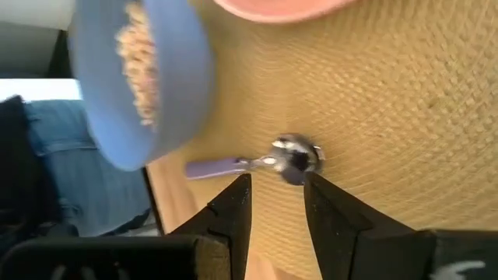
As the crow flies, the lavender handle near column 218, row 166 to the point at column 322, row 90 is 11.6 centimeters.
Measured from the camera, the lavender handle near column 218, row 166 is 22.4 centimeters away.
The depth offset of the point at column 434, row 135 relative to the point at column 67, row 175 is -50.2 centimeters.
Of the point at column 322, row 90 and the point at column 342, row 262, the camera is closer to the point at column 342, row 262.
